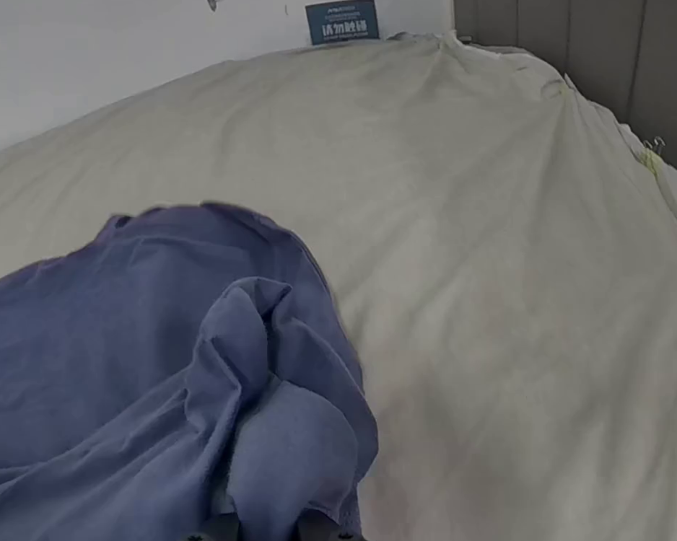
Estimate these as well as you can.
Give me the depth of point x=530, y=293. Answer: 283 mm
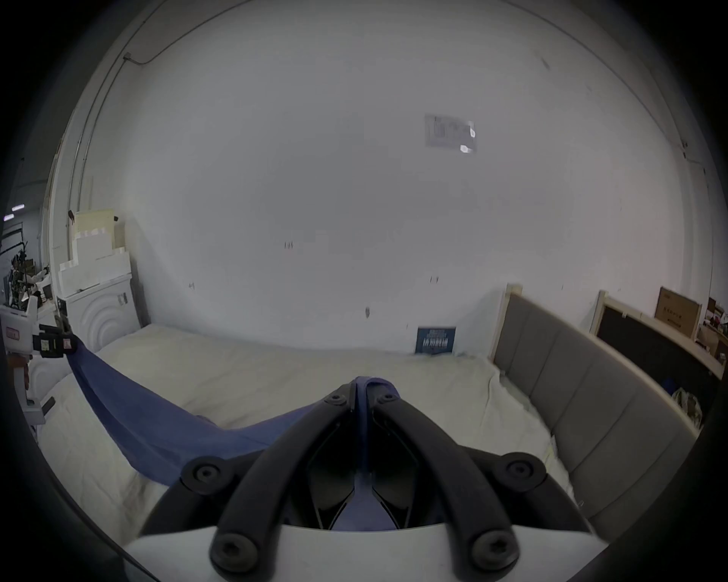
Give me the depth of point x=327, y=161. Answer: 763 mm
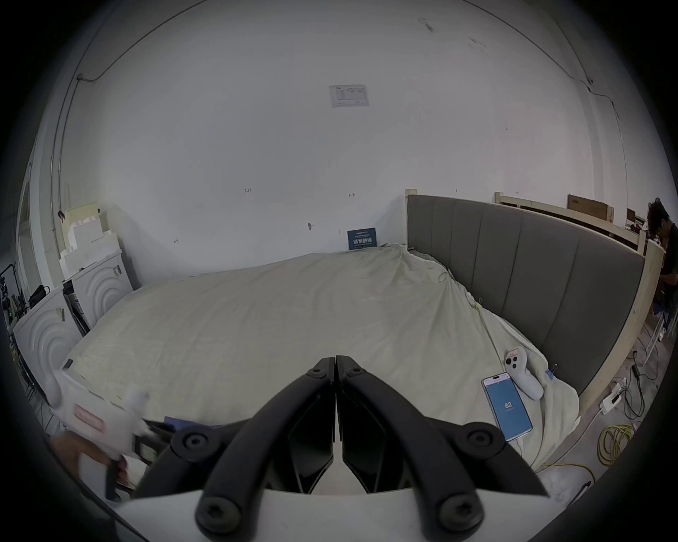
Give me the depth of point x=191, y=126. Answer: 835 mm
